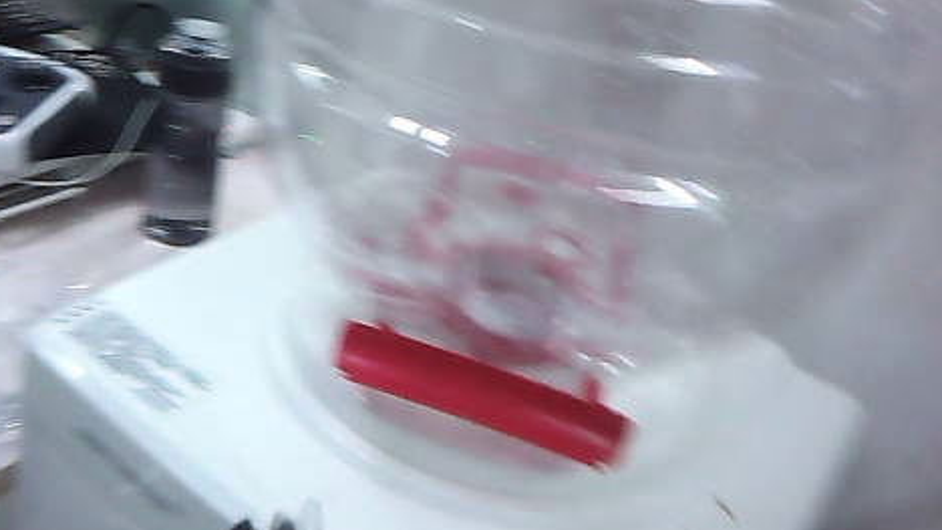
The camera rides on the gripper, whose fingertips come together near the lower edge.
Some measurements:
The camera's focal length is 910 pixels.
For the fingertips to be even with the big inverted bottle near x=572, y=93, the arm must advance 16.7 cm.
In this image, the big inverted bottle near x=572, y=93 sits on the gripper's right.
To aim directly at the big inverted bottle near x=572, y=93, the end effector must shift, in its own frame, down.
